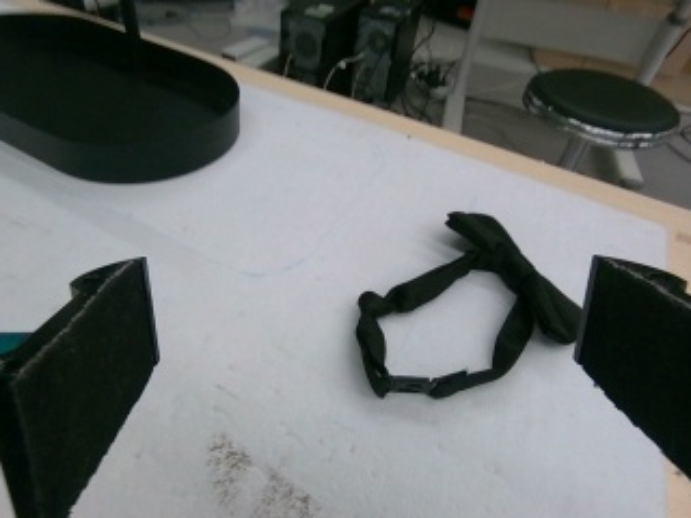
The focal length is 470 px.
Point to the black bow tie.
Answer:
(467,309)

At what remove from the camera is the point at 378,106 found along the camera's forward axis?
5.996 feet

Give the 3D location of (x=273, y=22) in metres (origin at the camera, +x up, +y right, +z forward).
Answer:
(1.278, -0.394, 2.503)

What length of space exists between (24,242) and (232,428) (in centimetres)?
16.9

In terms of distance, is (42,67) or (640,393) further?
(42,67)

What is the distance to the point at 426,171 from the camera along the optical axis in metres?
0.356

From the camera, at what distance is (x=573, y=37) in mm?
1656

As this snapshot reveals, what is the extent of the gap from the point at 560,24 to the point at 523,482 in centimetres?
181.3

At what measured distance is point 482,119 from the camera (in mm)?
1932

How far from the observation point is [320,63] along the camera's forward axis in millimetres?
1602

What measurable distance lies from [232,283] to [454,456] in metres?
0.140

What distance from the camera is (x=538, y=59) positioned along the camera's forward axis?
235.7 cm

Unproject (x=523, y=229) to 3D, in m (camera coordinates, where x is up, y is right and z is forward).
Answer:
(0.019, 0.118, 0.320)

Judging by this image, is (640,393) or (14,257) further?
(14,257)

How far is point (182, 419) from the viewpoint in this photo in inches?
7.76

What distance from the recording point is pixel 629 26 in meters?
1.602

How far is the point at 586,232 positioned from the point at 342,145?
18.4cm

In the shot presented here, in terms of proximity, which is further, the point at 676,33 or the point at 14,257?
the point at 676,33
